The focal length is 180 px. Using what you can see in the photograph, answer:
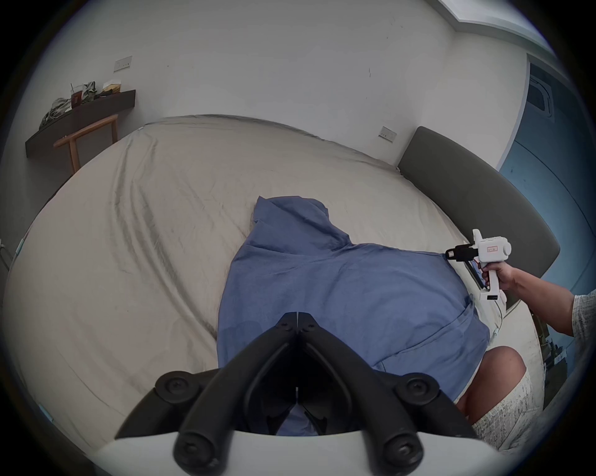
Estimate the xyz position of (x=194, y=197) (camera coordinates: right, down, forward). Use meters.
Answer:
(-0.215, -0.085, 0.319)

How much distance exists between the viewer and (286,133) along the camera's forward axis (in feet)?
3.215

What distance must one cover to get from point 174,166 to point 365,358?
23.50 inches

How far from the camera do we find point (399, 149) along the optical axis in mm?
1319

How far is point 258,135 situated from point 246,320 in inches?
33.88

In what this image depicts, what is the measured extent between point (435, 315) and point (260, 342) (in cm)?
39.4

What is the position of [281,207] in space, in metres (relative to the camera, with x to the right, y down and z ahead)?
(-0.034, -0.063, 0.352)

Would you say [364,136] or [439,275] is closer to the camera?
[439,275]

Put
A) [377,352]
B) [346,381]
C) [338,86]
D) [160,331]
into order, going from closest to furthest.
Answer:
[346,381], [160,331], [377,352], [338,86]

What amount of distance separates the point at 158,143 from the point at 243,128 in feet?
1.572

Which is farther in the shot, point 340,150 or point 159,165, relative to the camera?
point 340,150

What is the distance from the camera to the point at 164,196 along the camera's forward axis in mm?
295

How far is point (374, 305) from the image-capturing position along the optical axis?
258mm

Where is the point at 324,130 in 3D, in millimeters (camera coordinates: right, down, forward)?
(194, -812, 1147)

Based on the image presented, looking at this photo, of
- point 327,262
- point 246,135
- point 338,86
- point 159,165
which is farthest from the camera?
point 338,86

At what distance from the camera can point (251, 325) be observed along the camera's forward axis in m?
0.184

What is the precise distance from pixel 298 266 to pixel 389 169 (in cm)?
126.2

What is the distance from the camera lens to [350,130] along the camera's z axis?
1.169 m

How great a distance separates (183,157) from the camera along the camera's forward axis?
16.89 inches

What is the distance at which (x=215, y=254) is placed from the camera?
24.7cm

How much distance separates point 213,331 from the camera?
171 mm

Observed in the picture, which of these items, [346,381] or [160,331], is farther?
[160,331]

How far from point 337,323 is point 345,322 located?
14mm
